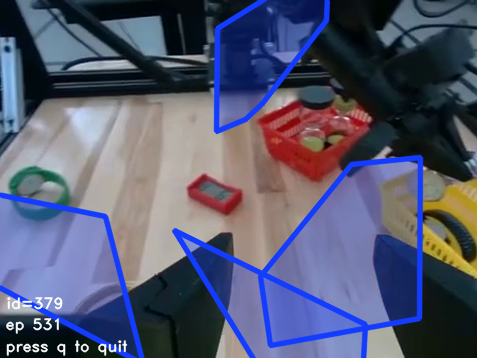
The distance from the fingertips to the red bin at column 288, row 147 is 14 inches.
